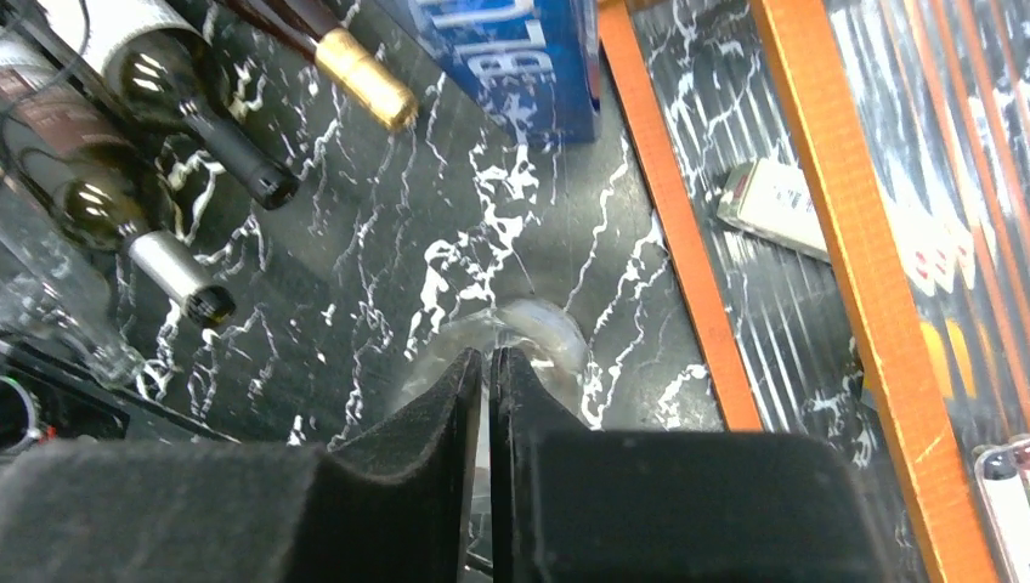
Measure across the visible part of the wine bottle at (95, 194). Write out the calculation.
Actual size ≈ 6.5 cm
Endpoints: (60, 227), (136, 156)
Apparent size = √((136 − 60)² + (227 − 156)²) = 104 px
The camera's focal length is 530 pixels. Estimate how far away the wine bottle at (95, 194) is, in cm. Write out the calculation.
Distance from the camera = focal length × actual size / apparent size = 530 × 6.5 / 104 = 33.1 cm
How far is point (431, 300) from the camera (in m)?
0.381
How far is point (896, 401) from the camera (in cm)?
18.9
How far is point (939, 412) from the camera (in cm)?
18.7
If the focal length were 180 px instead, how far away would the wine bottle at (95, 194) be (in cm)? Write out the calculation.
Distance from the camera = focal length × actual size / apparent size = 180 × 6.5 / 104 = 11.2 cm
